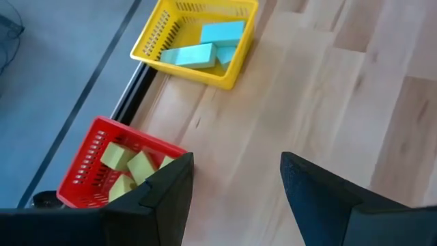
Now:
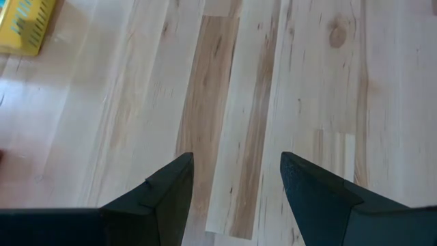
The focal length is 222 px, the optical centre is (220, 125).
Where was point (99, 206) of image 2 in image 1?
[274, 243]
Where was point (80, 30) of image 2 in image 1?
[270, 72]
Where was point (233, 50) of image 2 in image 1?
out of view
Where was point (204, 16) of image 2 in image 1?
[407, 77]
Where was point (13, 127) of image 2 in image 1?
[204, 148]
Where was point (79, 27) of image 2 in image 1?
[269, 69]
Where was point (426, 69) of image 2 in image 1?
out of view
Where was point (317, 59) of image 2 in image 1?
out of view
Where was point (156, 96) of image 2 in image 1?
[343, 151]
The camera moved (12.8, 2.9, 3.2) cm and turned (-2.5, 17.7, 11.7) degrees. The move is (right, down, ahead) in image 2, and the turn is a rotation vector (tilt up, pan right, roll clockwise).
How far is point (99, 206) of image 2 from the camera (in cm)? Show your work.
In image 1: (274, 243)
Lens distortion: small
Without the rotation = (274, 243) rotated by (2.5, -17.7, -11.7) degrees = (225, 221)
Shift in x = 225 - 99 = 126 px
Pixels from centre = 225 - 220 = 5 px
Depth = (focal length * move right - pixels from centre * move ahead) / shift = (222 * 12.8 - 5 * 3.2) / 126 = (2841.6 - 16) / 126 = 2825.6 / 126 = 22.4 cm
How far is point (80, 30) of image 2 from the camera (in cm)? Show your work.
In image 1: (270, 72)
Lens distortion: small
Without the rotation = (270, 72) rotated by (2.5, -17.7, -11.7) degrees = (188, 60)
Shift in x = 188 - 80 = 108 px
Pixels from centre = 188 - 220 = -32 px
Depth = (focal length * move right - pixels from centre * move ahead) / shift = (222 * 12.8 - (-32) * 3.2) / 108 = (2841.6 - (-102.4)) / 108 = 2944 / 108 = 27.3 cm
